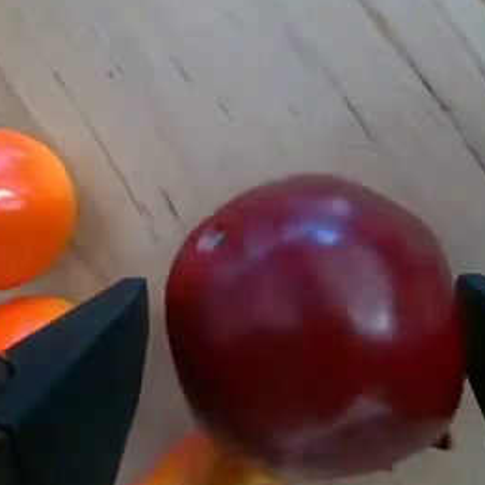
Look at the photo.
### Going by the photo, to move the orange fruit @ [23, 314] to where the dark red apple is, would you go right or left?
right

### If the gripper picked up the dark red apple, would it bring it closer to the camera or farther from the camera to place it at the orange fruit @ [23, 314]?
farther

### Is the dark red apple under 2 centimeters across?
no

